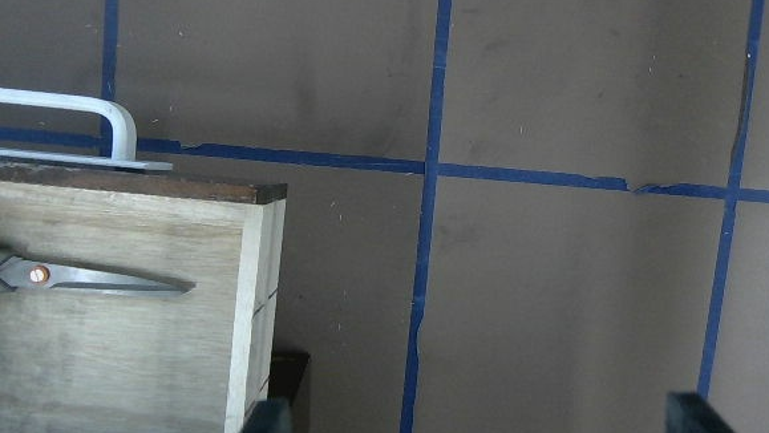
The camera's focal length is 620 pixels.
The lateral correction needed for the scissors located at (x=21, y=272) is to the left.
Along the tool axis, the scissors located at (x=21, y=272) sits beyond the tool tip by 0.18 metres.
